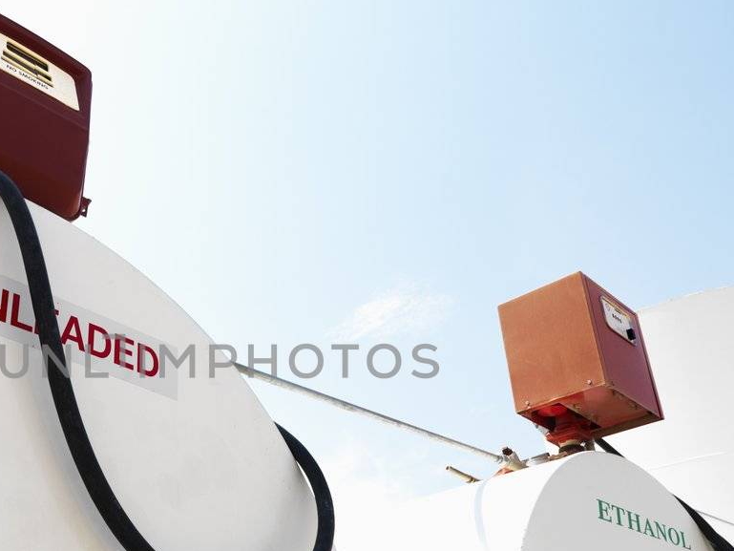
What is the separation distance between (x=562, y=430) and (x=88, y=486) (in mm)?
1920

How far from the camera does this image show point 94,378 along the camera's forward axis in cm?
115

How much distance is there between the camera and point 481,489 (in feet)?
6.75

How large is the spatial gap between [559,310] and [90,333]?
1.73 metres

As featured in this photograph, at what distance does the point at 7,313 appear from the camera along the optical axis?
3.59 ft

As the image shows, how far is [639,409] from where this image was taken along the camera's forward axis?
8.68 ft

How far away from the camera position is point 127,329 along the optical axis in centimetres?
125

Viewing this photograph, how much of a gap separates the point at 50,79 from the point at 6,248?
1.38ft

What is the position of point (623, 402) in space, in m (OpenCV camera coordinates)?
(0.69, 0.36, 2.59)

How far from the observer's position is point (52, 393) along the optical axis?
101 centimetres

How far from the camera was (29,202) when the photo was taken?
4.17 feet

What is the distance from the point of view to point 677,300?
6242 mm

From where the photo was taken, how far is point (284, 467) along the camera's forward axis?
1391 mm

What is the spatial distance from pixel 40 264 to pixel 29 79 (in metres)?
0.47

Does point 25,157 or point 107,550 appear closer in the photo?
point 107,550

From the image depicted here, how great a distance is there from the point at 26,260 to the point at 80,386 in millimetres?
180

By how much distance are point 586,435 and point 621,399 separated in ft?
0.53

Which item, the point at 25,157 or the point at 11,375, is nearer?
the point at 11,375

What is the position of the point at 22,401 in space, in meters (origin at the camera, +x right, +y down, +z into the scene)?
(-0.42, 0.15, 1.03)

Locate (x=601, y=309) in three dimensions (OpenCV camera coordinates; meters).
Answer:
(0.65, 0.10, 2.66)
